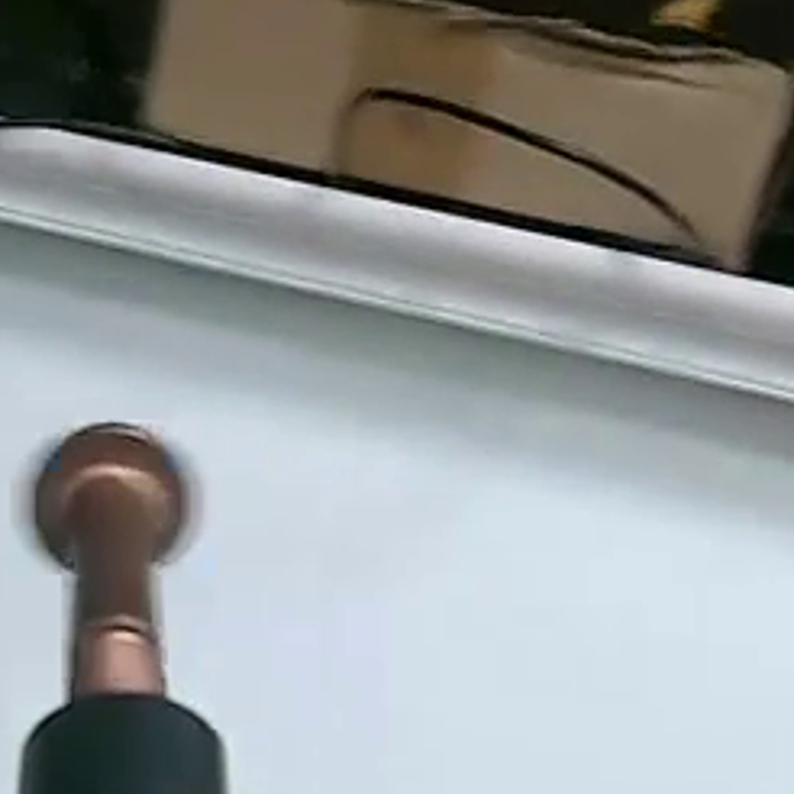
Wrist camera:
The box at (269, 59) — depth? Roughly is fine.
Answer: I'd say 17 inches.
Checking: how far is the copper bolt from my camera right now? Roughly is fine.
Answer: Roughly 6 inches.
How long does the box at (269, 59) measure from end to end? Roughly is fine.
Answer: I'd say 7 inches.
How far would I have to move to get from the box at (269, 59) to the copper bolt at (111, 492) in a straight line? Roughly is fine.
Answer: Estimated: 13 inches.
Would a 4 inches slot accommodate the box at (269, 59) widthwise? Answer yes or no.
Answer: Yes
